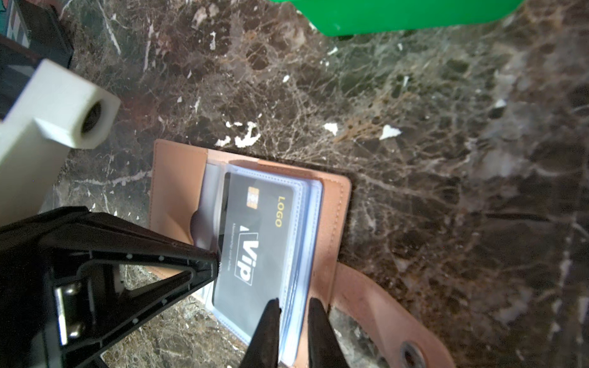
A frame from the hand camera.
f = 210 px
Straight-line distance, the table at pixel (417, 157) to the card holder at pixel (332, 222) in centimeters? Answer: I get 5 cm.
Is the camera closer to pixel (232, 109) than to the table at pixel (417, 157)? Reply YES or NO. Answer: NO
Q: distance between pixel (497, 344) and pixel (232, 109) in centimeters? Answer: It comes to 17 cm.
As seen in the photo, which lies farther from the camera: pixel (234, 169) or the card holder at pixel (332, 222)? Answer: I think pixel (234, 169).
